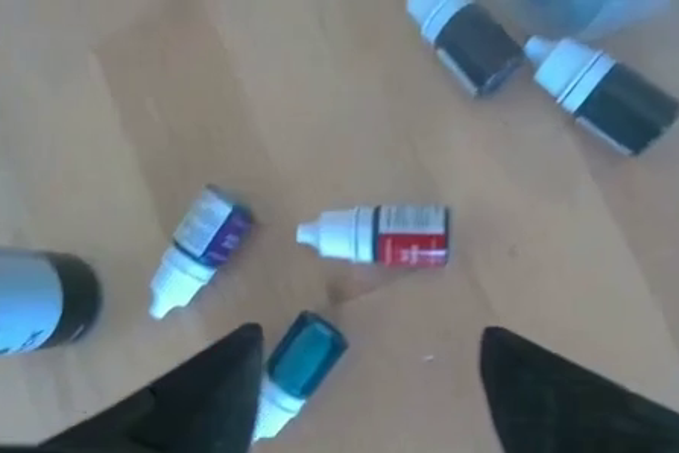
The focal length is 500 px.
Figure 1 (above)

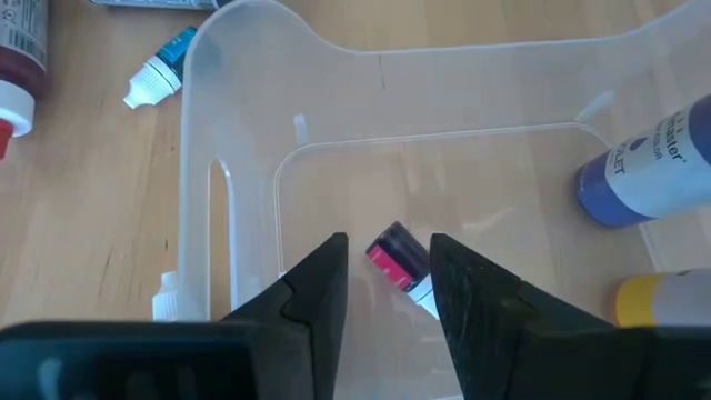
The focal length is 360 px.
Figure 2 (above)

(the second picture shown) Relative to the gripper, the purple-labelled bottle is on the right.
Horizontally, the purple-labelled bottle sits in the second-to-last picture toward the left.
